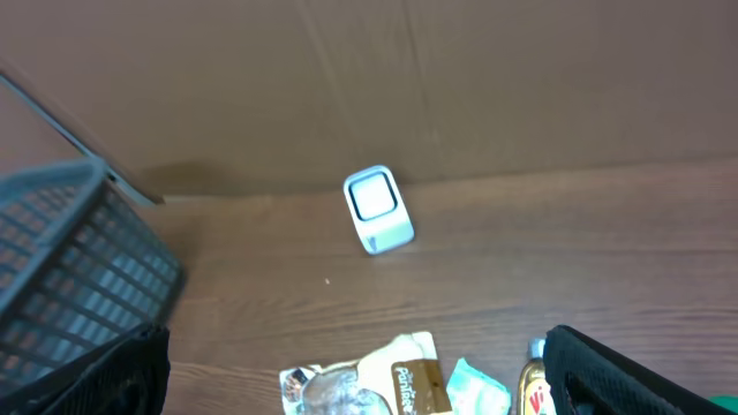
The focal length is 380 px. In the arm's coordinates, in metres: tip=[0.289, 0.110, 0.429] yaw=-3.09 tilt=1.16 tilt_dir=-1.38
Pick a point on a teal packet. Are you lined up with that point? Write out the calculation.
Teal packet: at (480, 397)
Going straight down, the gripper lands: below the picture
Offset right in the picture ≈ 0.012 m
Offset up in the picture ≈ 0.080 m
Picture right, in the arm's axes = (cos(yaw), sin(yaw)) = (cos(-3.09), sin(-3.09)) = (-0.999, -0.052)
Picture up, in the arm's axes = (-sin(yaw), cos(yaw)) = (0.052, -0.999)
Move = offset right × picture right + offset up × picture up = 0.012 × (-0.999, -0.052) + 0.080 × (0.052, -0.999) = (-0.008, -0.081) m
Target = tip + move = (0.289, 0.110) + (-0.008, -0.081) = (0.281, 0.029) m
Length of the move = √((-0.008)² + (-0.081)²) = 0.081 m
Lined up (within 0.02 m)? 0.081 ≥ 0.02, so no
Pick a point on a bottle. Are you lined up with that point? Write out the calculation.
Bottle: at (534, 390)
Going straight down, the gripper lands: below the picture
Offset right in the picture ≈ 0.073 m
Offset up in the picture ≈ 0.080 m
Picture right, in the arm's axes = (cos(yaw), sin(yaw)) = (cos(-3.09), sin(-3.09)) = (-0.999, -0.052)
Picture up, in the arm's axes = (-sin(yaw), cos(yaw)) = (0.052, -0.999)
Move = offset right × picture right + offset up × picture up = 0.073 × (-0.999, -0.052) + 0.080 × (0.052, -0.999) = (-0.069, -0.084) m
Target = tip + move = (0.289, 0.110) + (-0.069, -0.084) = (0.220, 0.026) m
Length of the move = √((-0.069)² + (-0.084)²) = 0.109 m
Lined up (within 0.02 m)? 0.109 ≥ 0.02, so no
